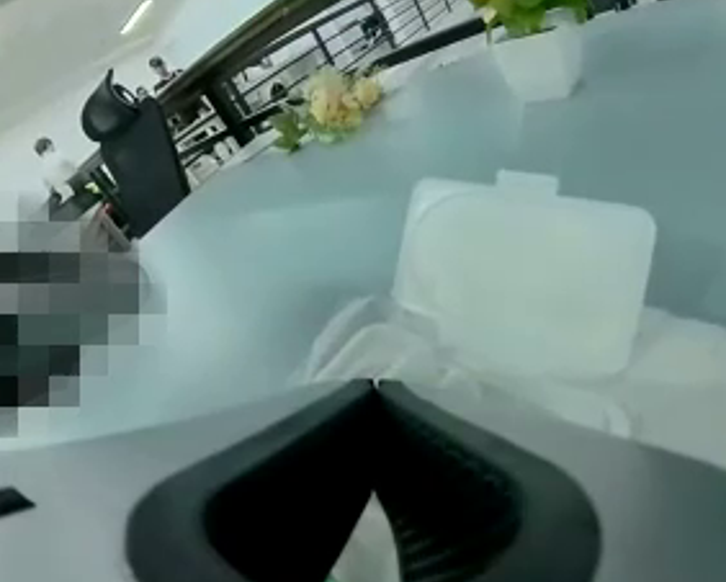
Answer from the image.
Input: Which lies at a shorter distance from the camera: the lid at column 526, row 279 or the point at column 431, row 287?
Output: the lid at column 526, row 279
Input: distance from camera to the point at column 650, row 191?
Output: 18.2 centimetres
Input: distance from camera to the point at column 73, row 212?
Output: 276.4 centimetres
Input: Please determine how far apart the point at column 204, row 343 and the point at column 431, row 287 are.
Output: 22.5 centimetres
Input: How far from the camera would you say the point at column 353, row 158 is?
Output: 44.5 centimetres
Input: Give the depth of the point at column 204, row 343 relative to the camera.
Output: 30.7 centimetres
